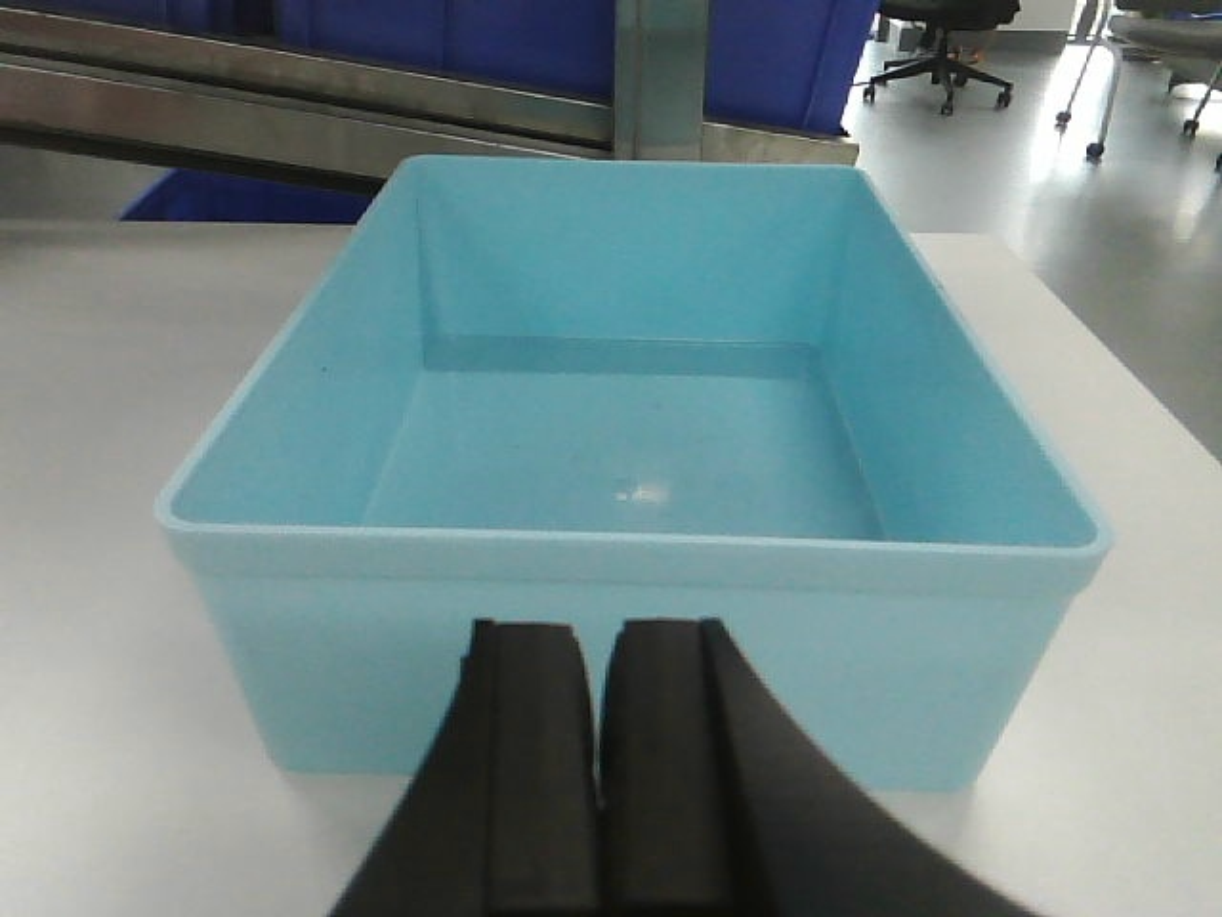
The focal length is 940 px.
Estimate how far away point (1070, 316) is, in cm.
58.9
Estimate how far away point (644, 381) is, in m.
0.503
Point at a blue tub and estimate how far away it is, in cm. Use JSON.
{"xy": [592, 396], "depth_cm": 49.0}
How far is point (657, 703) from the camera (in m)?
0.102
